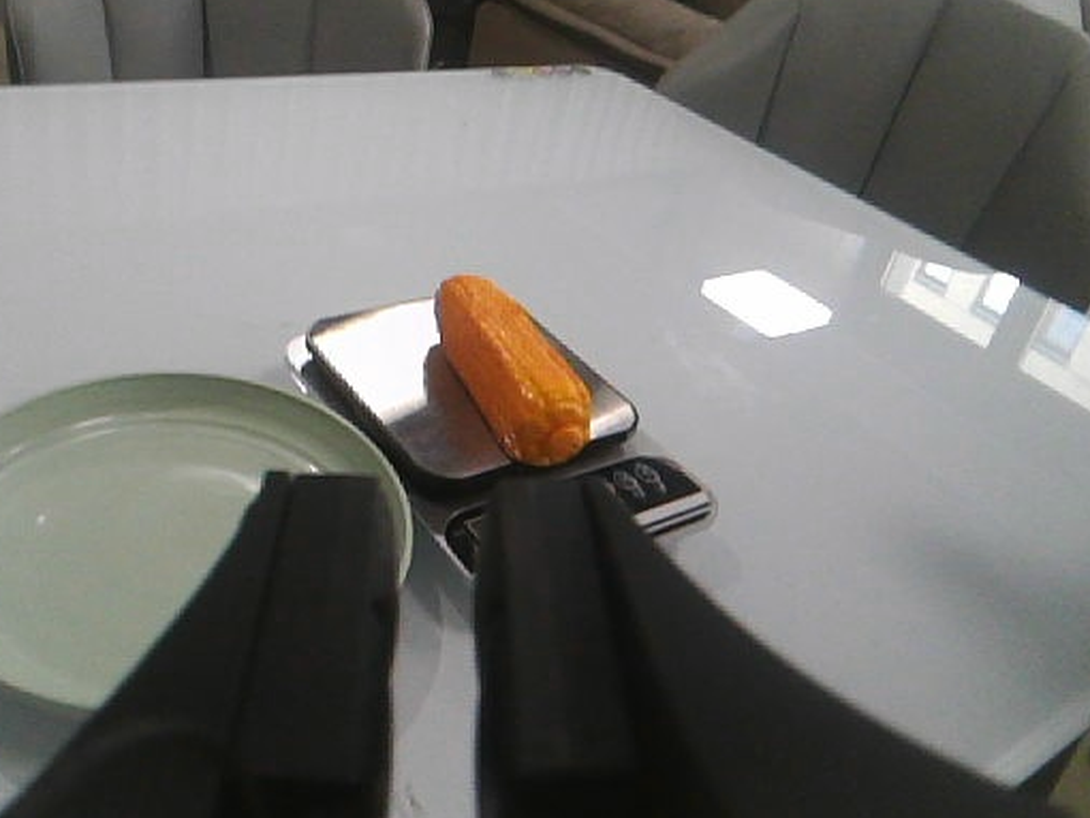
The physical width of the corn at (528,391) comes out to 47 mm.
